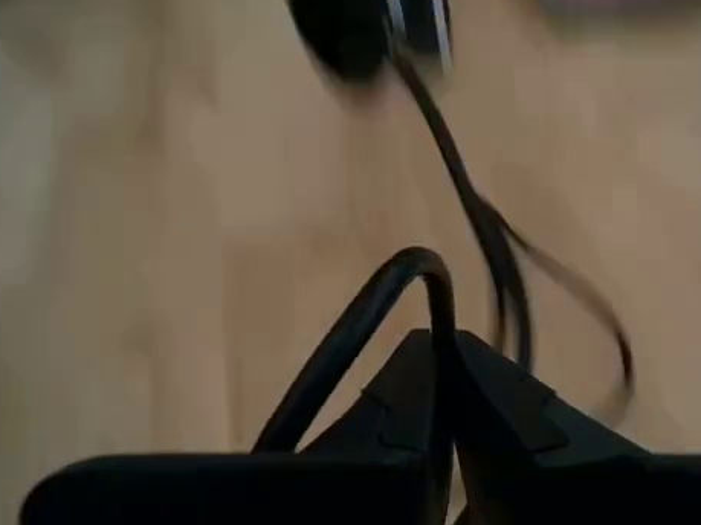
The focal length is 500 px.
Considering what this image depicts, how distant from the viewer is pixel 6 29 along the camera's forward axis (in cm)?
48.0

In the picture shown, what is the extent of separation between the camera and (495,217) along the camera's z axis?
0.290m

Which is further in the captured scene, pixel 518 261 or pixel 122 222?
pixel 122 222

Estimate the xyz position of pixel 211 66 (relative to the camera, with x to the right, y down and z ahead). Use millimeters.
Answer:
(-109, -156, 406)

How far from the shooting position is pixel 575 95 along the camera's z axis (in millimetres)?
327

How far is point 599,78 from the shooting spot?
13.01 inches

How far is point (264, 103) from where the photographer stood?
374mm

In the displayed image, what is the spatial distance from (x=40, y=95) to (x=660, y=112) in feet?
1.537

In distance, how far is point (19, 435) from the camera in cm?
27.7

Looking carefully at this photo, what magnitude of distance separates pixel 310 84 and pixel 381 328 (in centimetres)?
20.4

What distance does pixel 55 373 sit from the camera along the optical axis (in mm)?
293

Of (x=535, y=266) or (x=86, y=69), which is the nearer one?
(x=535, y=266)

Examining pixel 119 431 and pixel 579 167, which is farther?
pixel 579 167

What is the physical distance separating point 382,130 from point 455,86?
64 millimetres

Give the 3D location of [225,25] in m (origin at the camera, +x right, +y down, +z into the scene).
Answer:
(-0.104, -0.200, 0.430)

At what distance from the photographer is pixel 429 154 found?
0.323 metres

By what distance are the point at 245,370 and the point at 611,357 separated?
0.191 metres

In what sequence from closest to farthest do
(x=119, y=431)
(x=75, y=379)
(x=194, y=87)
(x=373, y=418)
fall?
(x=373, y=418), (x=119, y=431), (x=75, y=379), (x=194, y=87)

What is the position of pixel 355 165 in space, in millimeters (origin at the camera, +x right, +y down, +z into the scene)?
(4, -64, 330)

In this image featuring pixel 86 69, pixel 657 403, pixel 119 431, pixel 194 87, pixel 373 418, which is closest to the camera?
pixel 373 418

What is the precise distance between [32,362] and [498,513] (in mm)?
307

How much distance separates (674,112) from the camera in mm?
305

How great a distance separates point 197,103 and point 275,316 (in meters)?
0.196
